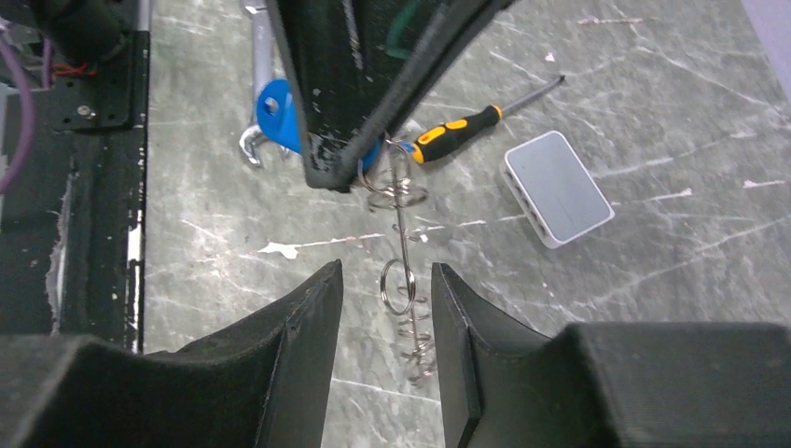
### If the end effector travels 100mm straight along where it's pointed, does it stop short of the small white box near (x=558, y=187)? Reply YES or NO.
YES

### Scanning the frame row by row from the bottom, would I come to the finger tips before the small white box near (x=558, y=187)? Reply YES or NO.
YES.

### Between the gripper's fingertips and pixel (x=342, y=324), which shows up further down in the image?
Pixel (x=342, y=324) is further down in the image.

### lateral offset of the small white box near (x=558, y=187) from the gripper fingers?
15.4cm to the right or so.

